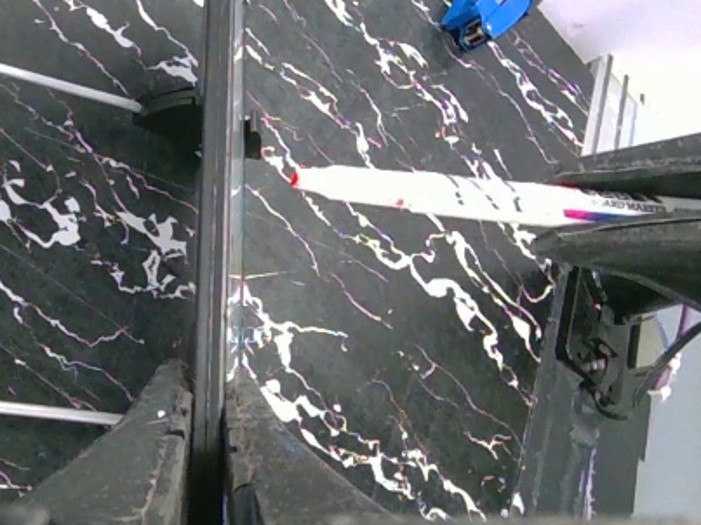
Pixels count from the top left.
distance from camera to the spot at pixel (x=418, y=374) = 45.8 centimetres
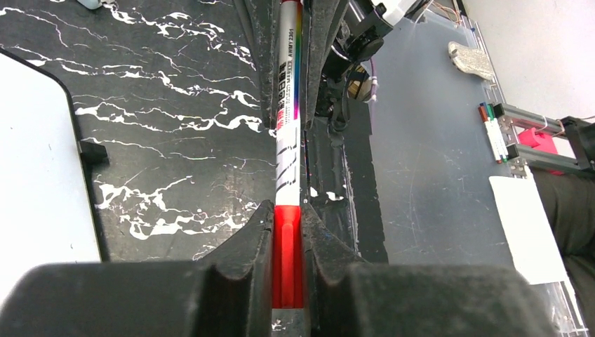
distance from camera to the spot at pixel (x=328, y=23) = 11.3 centimetres
